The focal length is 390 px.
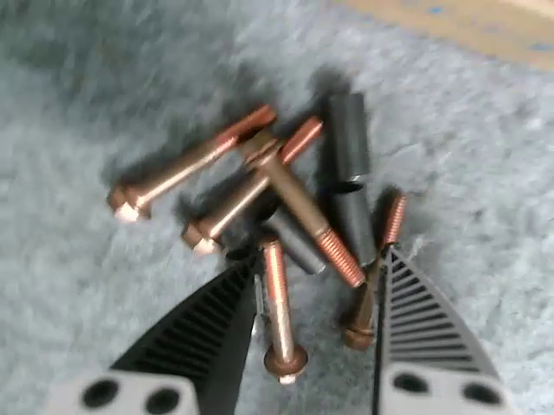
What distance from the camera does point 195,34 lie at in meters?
0.150

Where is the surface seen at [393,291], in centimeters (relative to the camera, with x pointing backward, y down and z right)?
(-9.8, 2.1, 2.9)

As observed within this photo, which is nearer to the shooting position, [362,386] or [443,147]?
[443,147]

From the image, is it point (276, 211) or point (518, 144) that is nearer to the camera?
point (276, 211)

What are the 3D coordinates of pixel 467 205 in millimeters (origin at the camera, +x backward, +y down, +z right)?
(-184, -1, 89)

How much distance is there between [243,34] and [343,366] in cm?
15.8

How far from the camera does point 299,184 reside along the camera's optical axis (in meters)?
0.154

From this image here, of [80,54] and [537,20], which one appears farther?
[80,54]

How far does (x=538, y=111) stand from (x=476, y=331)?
111 millimetres

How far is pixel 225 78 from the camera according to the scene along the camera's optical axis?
156mm

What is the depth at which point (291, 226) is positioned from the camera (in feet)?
0.521

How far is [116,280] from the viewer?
0.166m

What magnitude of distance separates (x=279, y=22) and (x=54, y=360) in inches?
6.72

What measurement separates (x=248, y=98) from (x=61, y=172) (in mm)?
79

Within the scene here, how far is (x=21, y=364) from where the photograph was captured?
6.60 inches

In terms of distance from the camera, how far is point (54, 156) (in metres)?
0.152

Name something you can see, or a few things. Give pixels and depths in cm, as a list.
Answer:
- dark sleeves (346, 147): 15.5 cm
- carpet (70, 285): 16.3 cm

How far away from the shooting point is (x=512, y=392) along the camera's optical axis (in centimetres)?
21.4
